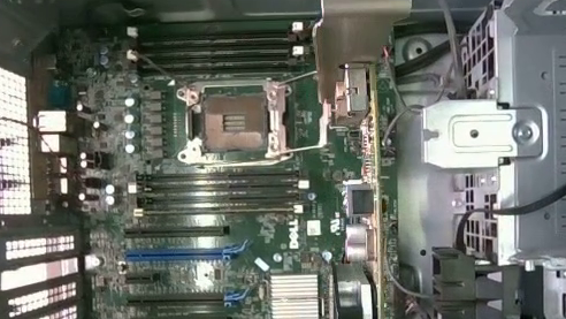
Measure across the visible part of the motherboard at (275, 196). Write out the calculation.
True size ≈ 28.9 cm
Endpoints: (77, 208), (395, 190)
Size in pixels = sqrt((395 - 77)^2 + (208 - 190)^2) = 319 px
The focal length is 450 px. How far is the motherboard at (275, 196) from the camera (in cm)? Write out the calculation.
Distance = focal length * true size / size in pixels = 450 * 28.9 / 319 = 40.8 cm
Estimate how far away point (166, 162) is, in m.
0.406
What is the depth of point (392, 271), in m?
0.406
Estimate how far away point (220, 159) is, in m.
0.405
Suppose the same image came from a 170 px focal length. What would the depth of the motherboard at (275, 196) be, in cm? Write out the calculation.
Distance = focal length * true size / size in pixels = 170 * 28.9 / 319 = 15.4 cm
